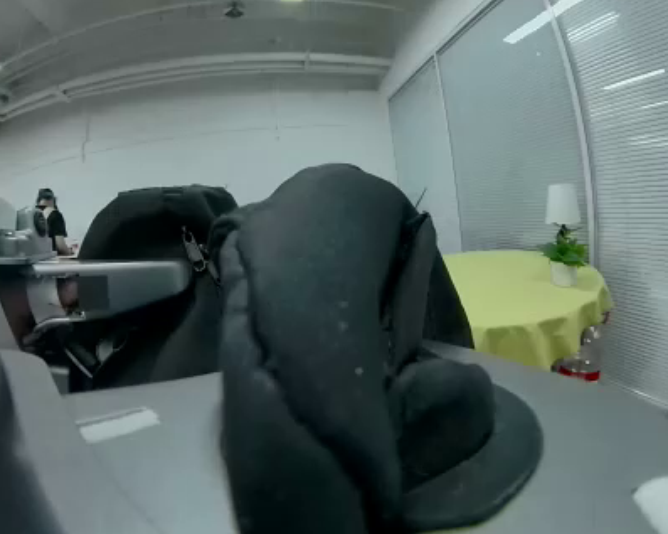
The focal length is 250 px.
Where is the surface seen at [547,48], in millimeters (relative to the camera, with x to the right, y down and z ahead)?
(1107, -1124, 712)

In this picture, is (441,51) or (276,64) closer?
(441,51)

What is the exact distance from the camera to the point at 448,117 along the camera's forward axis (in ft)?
5.573

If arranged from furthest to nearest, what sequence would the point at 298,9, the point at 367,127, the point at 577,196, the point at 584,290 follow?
the point at 367,127, the point at 298,9, the point at 577,196, the point at 584,290

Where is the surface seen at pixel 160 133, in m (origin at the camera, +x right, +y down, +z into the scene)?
(-2.197, -1.466, 2.635)

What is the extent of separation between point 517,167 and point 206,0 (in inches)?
114.74

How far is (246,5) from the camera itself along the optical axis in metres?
1.813

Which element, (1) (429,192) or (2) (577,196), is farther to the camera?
(1) (429,192)

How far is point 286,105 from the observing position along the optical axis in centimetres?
276.7

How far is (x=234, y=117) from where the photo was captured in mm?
2715

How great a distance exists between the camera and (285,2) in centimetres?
183.7

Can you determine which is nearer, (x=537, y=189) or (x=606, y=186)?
(x=606, y=186)

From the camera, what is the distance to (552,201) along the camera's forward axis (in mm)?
826

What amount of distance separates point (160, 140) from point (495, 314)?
3.650m

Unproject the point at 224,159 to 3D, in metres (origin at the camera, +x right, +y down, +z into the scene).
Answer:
(-1.337, -1.201, 2.795)

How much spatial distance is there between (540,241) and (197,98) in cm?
379.0

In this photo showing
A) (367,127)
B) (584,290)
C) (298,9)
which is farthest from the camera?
(367,127)

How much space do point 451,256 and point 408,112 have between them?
5.796ft

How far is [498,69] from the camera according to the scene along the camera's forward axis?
107.6cm

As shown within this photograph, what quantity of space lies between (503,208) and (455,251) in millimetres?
713

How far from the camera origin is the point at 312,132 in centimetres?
286.3

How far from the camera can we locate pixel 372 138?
9.625 ft

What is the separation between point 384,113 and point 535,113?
7.571 ft
